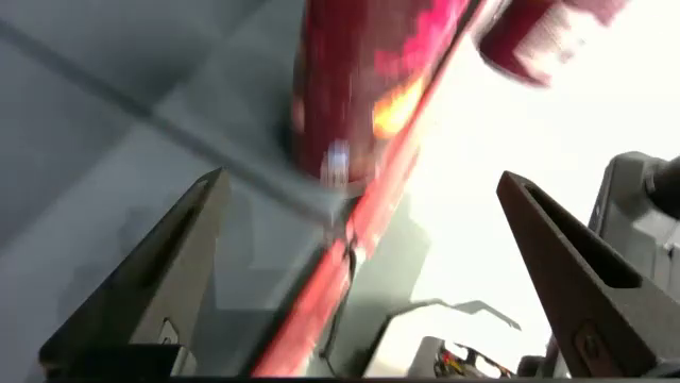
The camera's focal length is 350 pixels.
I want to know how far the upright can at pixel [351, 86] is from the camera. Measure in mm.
152 mm
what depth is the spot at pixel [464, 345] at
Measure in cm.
92 cm
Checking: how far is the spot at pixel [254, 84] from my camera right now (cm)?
25 cm
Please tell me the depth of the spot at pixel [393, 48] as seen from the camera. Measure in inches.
5 in
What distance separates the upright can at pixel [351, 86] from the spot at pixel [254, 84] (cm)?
12 cm
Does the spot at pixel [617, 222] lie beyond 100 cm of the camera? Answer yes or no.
no
